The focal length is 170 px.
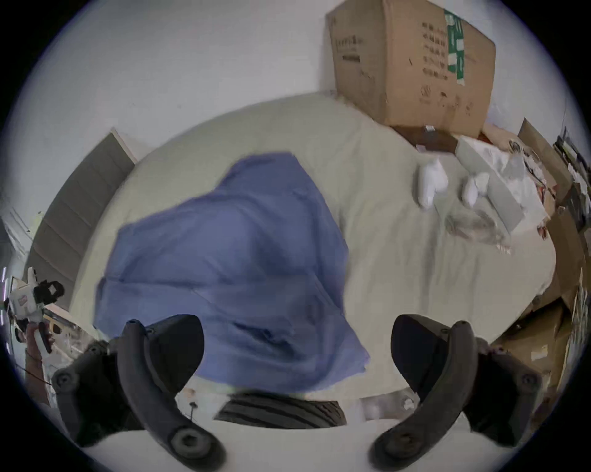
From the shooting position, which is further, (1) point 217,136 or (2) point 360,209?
(1) point 217,136

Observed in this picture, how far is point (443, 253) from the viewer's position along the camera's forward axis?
0.213 metres

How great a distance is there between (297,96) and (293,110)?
0.288 metres

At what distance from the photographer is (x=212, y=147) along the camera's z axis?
53.2 cm

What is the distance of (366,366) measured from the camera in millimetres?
161

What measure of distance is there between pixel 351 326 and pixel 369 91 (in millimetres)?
698

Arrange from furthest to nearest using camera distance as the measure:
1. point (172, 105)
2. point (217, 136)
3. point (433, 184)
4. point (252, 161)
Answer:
point (172, 105) → point (217, 136) → point (252, 161) → point (433, 184)

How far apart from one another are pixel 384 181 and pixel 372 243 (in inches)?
5.87

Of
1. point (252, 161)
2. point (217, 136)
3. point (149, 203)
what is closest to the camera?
point (252, 161)

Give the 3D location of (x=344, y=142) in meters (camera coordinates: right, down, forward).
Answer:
(0.127, -0.244, 0.401)

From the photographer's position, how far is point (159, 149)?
2.607 ft

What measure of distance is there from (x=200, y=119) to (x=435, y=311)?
1309 mm

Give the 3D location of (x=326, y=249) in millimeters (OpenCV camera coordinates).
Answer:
(41, 18, 232)

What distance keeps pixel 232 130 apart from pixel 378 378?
819 mm

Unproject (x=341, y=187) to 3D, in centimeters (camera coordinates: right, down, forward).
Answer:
(8.7, -9.3, 31.4)

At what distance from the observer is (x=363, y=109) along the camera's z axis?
53.1 centimetres

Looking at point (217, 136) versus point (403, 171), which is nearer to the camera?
point (403, 171)

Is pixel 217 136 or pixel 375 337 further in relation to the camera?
pixel 217 136

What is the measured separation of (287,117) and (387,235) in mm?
567

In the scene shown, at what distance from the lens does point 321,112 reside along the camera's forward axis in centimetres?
54.6

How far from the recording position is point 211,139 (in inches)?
23.12

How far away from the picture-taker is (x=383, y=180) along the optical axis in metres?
0.311

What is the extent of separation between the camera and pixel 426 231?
0.239 meters
